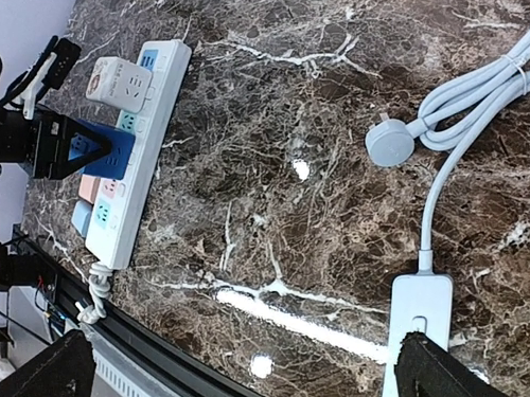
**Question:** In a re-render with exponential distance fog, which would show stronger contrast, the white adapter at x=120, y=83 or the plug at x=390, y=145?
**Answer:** the plug

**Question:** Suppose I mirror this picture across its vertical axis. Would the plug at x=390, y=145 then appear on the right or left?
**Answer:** left

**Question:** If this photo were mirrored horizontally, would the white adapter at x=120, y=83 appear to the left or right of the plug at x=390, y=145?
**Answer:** right

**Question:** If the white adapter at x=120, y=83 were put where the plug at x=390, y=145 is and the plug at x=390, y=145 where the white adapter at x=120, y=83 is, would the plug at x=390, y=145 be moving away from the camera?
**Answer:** yes

